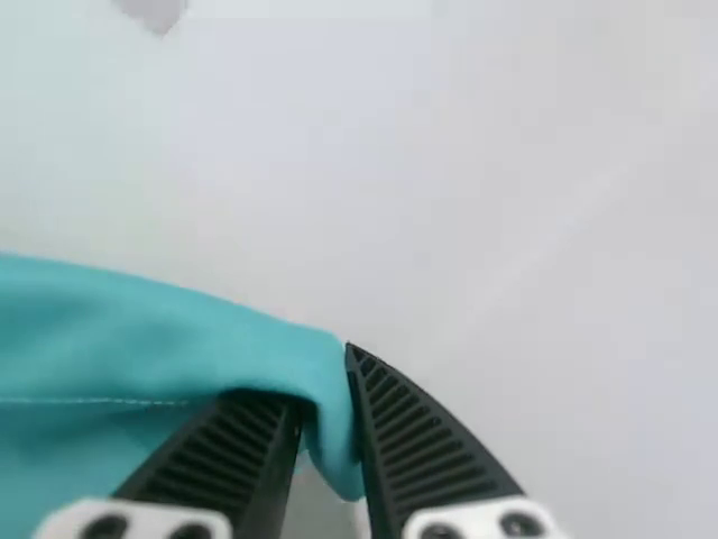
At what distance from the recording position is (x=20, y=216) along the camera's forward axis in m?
0.432

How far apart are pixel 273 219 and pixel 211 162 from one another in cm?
7.3

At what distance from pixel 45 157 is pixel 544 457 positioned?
1.617 ft

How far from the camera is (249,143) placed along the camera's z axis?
450 mm

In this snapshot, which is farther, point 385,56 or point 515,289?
point 515,289

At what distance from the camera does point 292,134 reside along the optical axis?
1.481 ft

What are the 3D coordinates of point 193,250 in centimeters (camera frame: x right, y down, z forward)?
(-16.5, -1.8, 47.2)

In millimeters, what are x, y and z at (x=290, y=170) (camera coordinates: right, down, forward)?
(-73, -91, 460)

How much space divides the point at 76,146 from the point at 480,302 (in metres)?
0.394

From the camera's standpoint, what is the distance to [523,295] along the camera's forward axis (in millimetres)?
486

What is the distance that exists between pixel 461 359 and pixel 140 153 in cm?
35.3

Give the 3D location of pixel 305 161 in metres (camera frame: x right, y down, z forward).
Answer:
(-0.059, -0.099, 0.459)

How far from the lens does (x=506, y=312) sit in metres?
0.491

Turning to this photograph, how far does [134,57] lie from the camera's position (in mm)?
421

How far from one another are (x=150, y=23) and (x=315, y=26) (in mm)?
134

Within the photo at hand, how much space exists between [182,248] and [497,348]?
31.3cm

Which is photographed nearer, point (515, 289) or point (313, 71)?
point (313, 71)

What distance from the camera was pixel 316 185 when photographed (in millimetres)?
466

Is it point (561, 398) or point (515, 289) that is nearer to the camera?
point (561, 398)

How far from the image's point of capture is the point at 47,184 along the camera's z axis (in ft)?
1.409

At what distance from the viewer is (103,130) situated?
43.0cm
